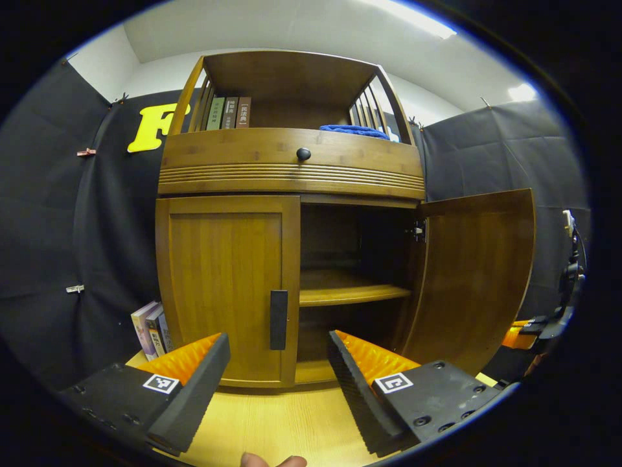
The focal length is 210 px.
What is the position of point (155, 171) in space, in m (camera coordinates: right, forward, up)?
(-0.646, 0.660, 0.309)

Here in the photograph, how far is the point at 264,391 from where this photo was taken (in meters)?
0.41

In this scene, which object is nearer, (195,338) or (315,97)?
(195,338)

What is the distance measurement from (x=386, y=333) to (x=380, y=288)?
0.652 feet

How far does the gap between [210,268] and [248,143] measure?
28.6cm

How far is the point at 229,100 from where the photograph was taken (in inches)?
21.63

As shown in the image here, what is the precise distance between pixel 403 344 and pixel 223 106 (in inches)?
38.74

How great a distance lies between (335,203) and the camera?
1.300 feet

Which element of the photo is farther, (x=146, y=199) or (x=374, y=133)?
(x=146, y=199)

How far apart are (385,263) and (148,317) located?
73.4 centimetres

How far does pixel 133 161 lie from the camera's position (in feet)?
2.02

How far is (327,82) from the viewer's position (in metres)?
0.59

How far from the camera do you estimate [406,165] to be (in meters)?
0.41

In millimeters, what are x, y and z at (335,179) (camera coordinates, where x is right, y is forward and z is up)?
(50, 381, 116)

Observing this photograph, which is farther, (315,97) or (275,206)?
(315,97)

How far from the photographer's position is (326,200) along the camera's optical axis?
390mm

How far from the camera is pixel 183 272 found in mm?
340

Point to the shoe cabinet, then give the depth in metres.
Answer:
[292,168], 0.368 metres
